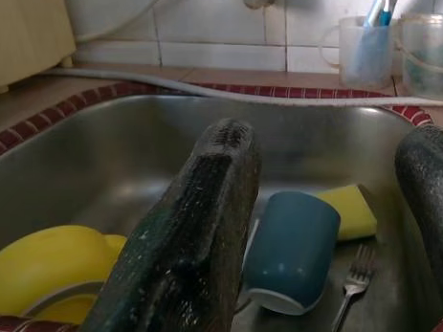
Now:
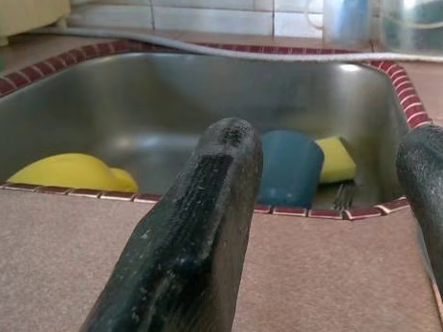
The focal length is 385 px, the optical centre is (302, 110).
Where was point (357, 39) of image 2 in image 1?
[377, 80]
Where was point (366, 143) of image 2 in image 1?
[389, 193]
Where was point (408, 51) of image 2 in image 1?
[435, 96]
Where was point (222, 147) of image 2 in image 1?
on the gripper
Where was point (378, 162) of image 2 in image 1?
[401, 221]
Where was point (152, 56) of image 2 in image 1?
[157, 99]
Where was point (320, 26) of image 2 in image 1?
[336, 64]
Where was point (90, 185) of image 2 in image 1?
[77, 264]
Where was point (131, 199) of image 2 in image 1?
out of view
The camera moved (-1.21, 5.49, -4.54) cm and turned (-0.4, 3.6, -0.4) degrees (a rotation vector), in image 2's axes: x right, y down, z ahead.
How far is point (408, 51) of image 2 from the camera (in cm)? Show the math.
In image 1: (435, 96)
Lens distortion: small
Without the rotation = (435, 96) rotated by (0.4, -3.6, 0.4) degrees = (409, 94)
Disparity in y = 94 - 51 = 43 px
Pixels from centre = 94 - 110 = -16 px
Depth = (focal length * move down - pixels from centre * move ahead) / disparity = (385 * 5.49 - (-16) * (-4.54)) / 43 = (2113.65 - 72.64) / 43 = 2041.01 / 43 = 47.5 cm
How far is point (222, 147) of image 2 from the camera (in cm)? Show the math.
In image 1: it moves with the camera, so can't triangulate
Estimated depth ≈ 8.3 cm
